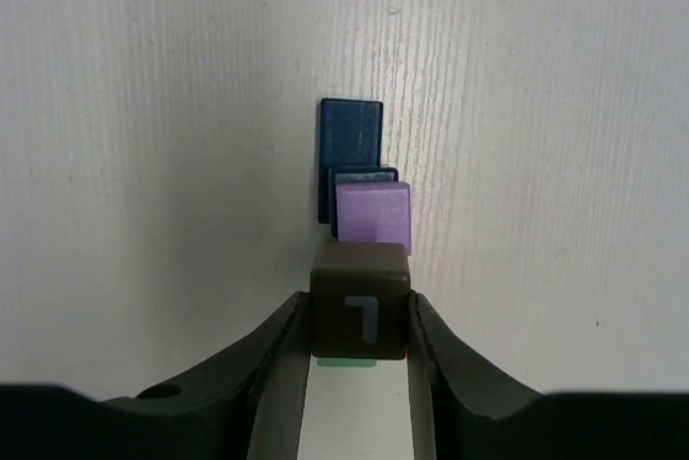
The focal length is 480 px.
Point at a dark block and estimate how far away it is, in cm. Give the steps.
Location: (360, 314)
Opposite edges: (359, 358), (361, 242)
Size in pixels = √((361 - 359)² + (358 - 242)²) = 116 px
Actual size ≈ 3.7 cm
Distance = focal length × actual size / size in pixels = 480 × 3.7 / 116 = 15.3 cm
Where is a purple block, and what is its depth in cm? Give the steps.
Location: (373, 217)
Opposite edges: (336, 219), (410, 217)
Size in pixels = √((410 - 336)² + (219 - 217)²) = 74 px
Actual size ≈ 3.0 cm
Distance = focal length × actual size / size in pixels = 480 × 3.0 / 74 = 19.5 cm
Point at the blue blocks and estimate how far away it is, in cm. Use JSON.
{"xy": [351, 145], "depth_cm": 23.1}
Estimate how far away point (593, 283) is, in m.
0.278
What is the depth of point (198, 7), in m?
0.221
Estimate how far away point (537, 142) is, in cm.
25.5
